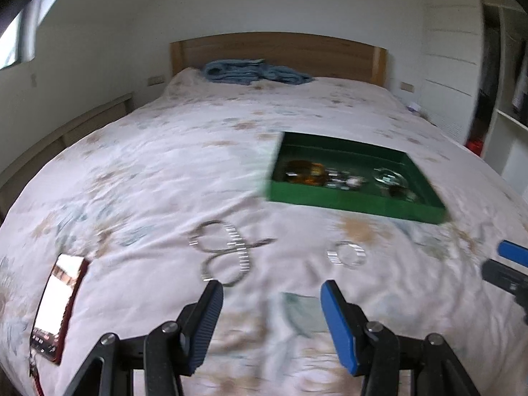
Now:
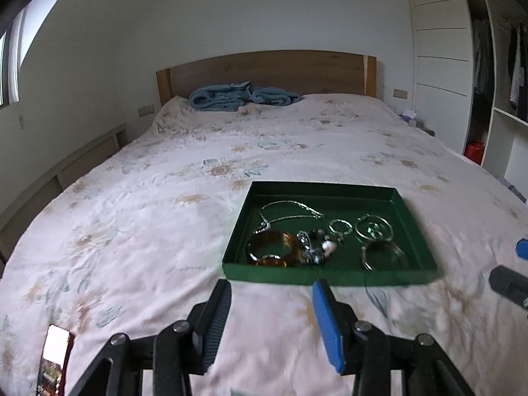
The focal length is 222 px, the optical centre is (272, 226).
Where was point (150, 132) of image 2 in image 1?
[162, 98]
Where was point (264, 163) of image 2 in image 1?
[285, 124]
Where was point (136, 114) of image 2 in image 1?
[146, 83]
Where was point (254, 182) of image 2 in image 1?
[284, 132]
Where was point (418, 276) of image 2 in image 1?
[430, 214]
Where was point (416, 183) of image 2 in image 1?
[421, 155]
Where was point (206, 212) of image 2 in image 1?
[236, 152]
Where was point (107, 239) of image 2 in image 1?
[132, 174]
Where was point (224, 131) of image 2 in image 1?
[239, 100]
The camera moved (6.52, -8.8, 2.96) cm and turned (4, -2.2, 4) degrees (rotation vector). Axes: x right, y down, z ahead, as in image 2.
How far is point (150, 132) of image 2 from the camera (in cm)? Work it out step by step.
Same point in image 1: (162, 98)
Lens distortion: too large to triangulate
Depth by eye ≈ 112.8 cm
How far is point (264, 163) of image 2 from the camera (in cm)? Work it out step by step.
Same point in image 1: (285, 124)
Lens distortion: too large to triangulate
Depth by eye ≈ 59.7 cm
